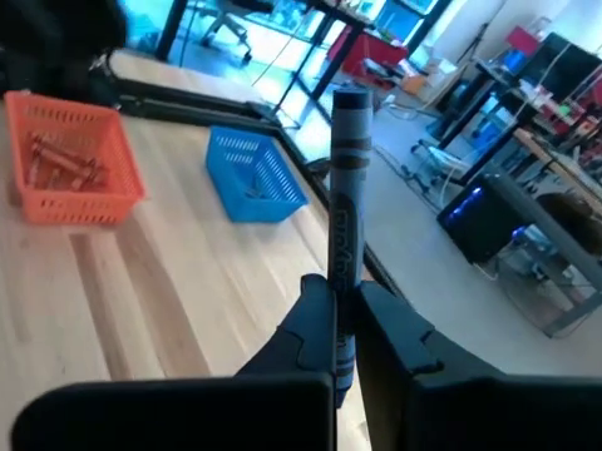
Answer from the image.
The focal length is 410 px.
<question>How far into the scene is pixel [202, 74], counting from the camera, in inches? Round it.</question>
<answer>32 in.</answer>
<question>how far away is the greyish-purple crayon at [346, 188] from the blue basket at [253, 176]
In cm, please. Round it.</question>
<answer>59 cm.</answer>
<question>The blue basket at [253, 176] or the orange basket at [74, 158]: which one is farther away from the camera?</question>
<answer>The blue basket.</answer>
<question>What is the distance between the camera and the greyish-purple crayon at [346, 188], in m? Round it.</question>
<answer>0.09 m.</answer>
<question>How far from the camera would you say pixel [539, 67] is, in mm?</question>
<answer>3344 mm.</answer>
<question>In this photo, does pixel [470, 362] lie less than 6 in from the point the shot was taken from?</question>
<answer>Yes.</answer>
